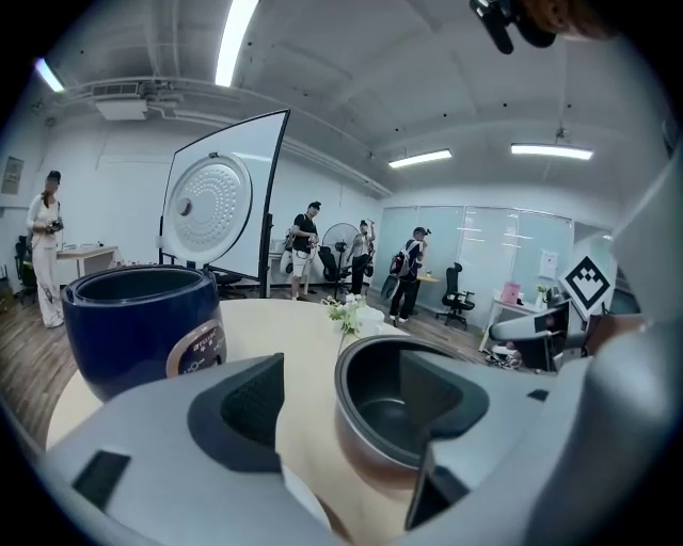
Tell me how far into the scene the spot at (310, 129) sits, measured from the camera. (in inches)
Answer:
102.7 in.
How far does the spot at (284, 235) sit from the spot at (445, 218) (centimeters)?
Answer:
342.8 cm.
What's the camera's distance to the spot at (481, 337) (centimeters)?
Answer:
210.3 cm.
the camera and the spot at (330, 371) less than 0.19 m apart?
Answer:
No.
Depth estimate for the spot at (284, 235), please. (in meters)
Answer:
3.002 m.
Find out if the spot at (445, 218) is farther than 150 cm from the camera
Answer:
Yes.
